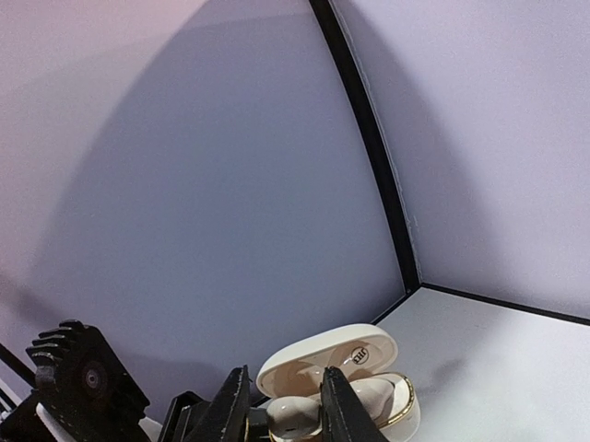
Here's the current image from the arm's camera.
| gripper translation to the white earbud at <373, 391> | 0.030 m to the right, 0.007 m down, 0.001 m back |
| fingertip-to-lid lateral offset | 0.025 m to the right |
| vertical error from the gripper axis to the lid, wrist view | 0.002 m up |
| the lid approach-axis distance ahead of gripper | 0.012 m |
